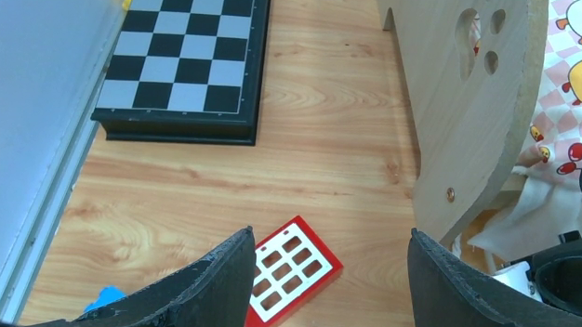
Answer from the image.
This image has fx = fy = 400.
Query: Which way, and how far, should the hand shift sideways to be centered on the red grid tile at pixel (292, 275)? Round it.
Result: 4 centimeters to the left
Query: How much do the fingers need to go left or right to get in line with the headboard at pixel (441, 140)? Round it.
Result: 9 centimeters to the right
Query: How far to go forward till I'm level with the red grid tile at pixel (292, 275)? Round it.
Result: 8 centimeters
